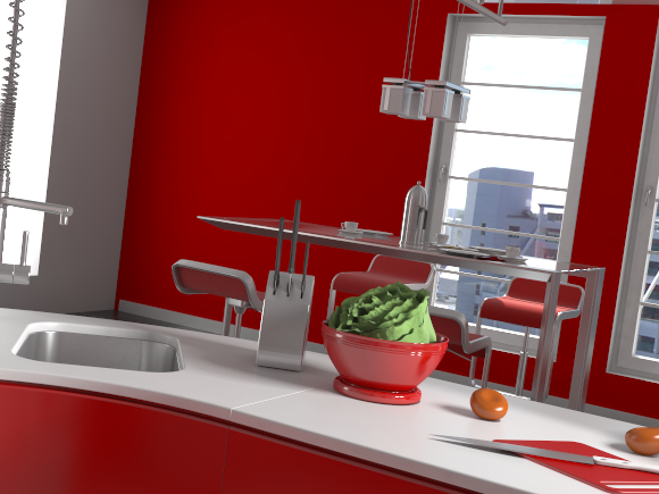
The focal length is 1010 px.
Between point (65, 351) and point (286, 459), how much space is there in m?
0.79

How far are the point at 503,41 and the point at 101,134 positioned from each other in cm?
303

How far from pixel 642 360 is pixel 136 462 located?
504 cm

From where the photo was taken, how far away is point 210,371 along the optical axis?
6.01 ft

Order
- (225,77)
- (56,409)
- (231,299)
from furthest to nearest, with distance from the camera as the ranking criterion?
(225,77)
(231,299)
(56,409)

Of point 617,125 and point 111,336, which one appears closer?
point 111,336

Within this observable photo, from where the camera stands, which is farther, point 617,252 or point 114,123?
point 114,123

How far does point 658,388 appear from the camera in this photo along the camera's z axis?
6.04 meters

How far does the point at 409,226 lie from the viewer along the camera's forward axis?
4.59 m

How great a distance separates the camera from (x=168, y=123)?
7.69m

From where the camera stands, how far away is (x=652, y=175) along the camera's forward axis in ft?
20.2

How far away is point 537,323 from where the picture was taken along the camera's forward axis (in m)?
5.02

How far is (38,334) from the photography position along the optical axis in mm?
2091

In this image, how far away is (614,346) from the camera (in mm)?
6266

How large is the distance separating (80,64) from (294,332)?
5754 mm

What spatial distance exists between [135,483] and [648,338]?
5051 mm

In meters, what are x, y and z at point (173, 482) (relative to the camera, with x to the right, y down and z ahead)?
(-0.25, 0.38, 1.62)

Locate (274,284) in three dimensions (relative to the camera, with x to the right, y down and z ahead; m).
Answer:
(-0.11, 0.07, 1.98)

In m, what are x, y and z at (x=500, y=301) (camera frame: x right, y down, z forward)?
(0.86, 0.28, 5.18)

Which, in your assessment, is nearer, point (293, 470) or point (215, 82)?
point (293, 470)

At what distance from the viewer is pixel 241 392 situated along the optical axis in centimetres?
170

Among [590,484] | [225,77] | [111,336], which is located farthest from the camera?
[225,77]

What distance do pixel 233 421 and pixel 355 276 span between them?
13.1ft
